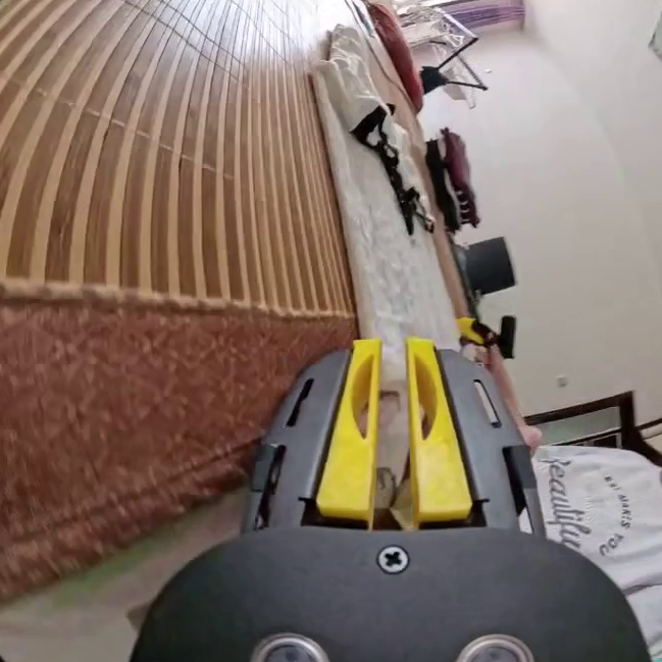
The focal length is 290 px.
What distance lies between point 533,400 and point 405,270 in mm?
3457

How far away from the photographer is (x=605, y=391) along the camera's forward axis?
7.367 feet

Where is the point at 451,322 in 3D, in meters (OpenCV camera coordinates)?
(0.307, -0.023, 0.694)

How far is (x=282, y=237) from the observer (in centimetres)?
15.8

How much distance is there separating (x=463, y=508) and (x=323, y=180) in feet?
0.805

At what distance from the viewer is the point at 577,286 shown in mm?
2376

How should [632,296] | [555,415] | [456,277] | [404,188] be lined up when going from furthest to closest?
1. [555,415]
2. [632,296]
3. [456,277]
4. [404,188]

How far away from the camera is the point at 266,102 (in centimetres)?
16.8

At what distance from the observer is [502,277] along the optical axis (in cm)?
234.1

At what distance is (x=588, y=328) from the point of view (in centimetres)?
234.3

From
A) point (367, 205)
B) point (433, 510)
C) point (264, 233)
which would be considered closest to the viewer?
point (433, 510)

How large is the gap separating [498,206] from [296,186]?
3.516 m

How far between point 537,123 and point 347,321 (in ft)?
13.559

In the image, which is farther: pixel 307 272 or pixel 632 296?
pixel 632 296

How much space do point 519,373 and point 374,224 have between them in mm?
3426

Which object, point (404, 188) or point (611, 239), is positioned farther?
point (611, 239)

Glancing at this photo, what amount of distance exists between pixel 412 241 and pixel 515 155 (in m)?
3.440

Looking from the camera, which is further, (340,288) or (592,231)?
(592,231)

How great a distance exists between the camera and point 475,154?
2.842 metres

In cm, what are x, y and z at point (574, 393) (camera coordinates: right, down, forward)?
(280.1, 72.4, 249.1)

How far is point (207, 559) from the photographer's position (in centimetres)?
4.7

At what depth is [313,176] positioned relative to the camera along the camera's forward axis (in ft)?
0.694

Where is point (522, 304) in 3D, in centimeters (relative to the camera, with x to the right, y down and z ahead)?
(216.1, -32.7, 278.1)
